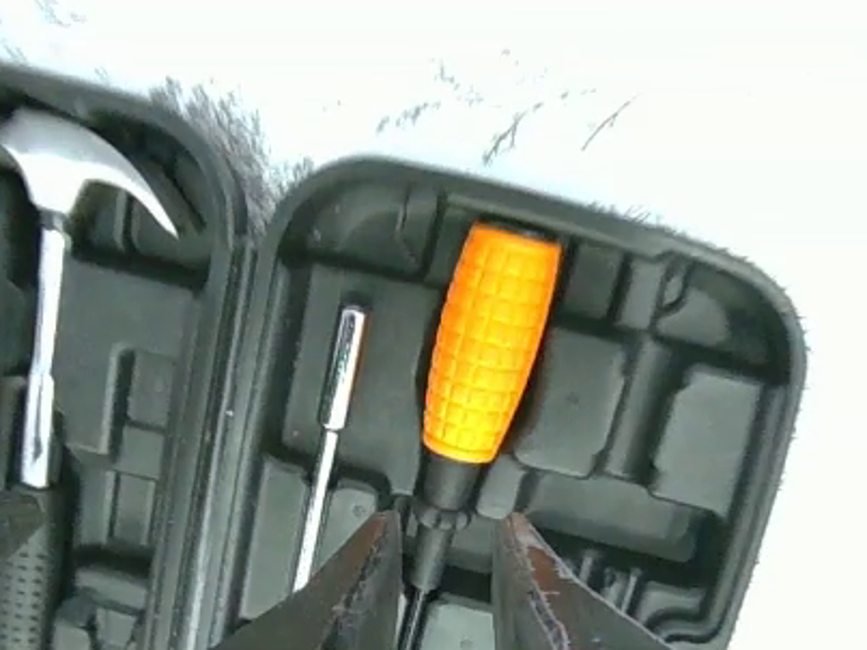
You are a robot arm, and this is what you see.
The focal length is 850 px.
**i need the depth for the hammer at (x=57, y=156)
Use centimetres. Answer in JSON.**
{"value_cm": 22}

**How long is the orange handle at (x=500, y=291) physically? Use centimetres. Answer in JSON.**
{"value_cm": 6}

